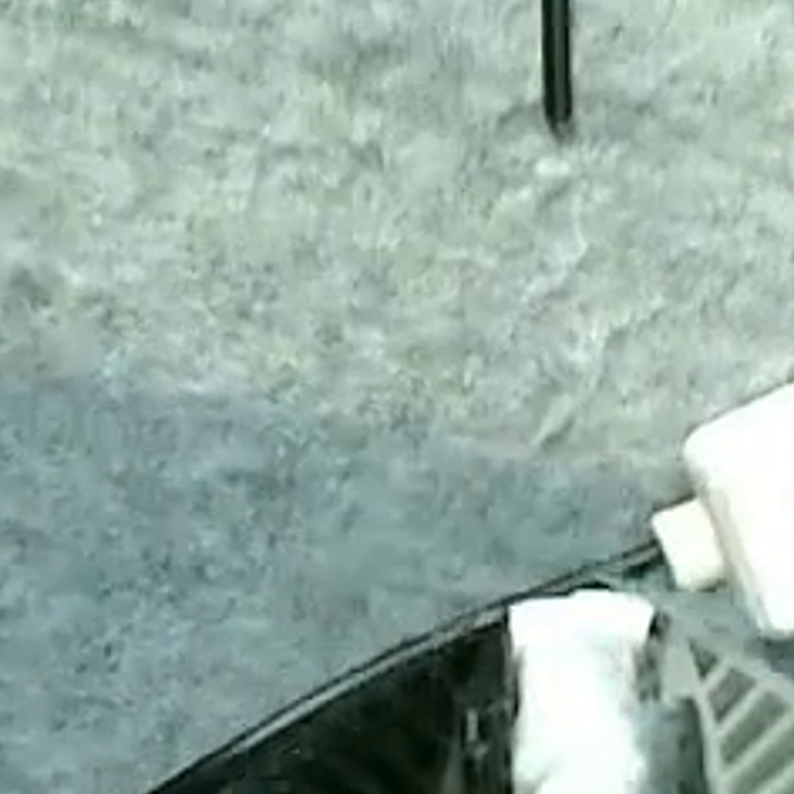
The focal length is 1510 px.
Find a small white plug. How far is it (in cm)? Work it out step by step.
Position in the image: (597, 758)
Edges: (516, 790), (641, 787)
Size in pixels = sqrt((641 - 516)**2 + (790 - 787)**2) = 125 px
Real size ~ 1.0 cm
Depth = focal length * real size / size in pixels = 1510 * 1.0 / 125 = 12.1 cm
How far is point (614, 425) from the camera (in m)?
0.21
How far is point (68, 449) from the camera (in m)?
0.20
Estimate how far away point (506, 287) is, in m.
0.21
